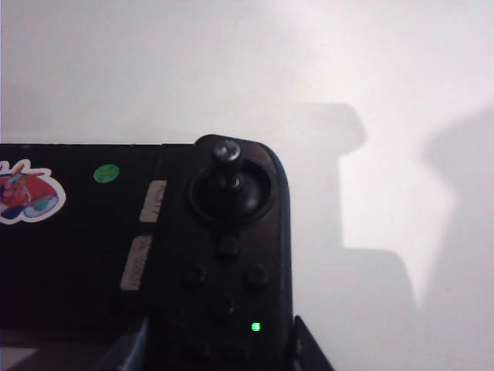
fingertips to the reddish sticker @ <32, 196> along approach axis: 5 cm.
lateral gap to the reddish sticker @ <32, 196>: 8 cm to the left.
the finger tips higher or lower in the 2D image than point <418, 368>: Higher.
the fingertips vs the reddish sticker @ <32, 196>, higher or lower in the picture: Lower.
